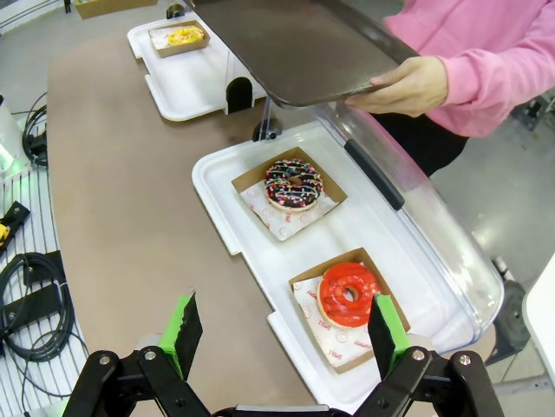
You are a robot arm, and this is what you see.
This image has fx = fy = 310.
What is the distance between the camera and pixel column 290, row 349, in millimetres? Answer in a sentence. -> Judging by eye, pixel column 290, row 349 is 385 millimeters from the camera.
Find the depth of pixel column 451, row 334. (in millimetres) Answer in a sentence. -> Relative to the camera, pixel column 451, row 334 sits at a depth of 413 millimeters.
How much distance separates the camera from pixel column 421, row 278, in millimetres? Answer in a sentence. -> From the viewpoint of this photo, pixel column 421, row 278 is 478 millimeters away.
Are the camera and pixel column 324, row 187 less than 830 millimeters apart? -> Yes
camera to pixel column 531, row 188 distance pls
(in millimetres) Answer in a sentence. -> Looking through the camera, pixel column 531, row 188 is about 1996 millimeters away.
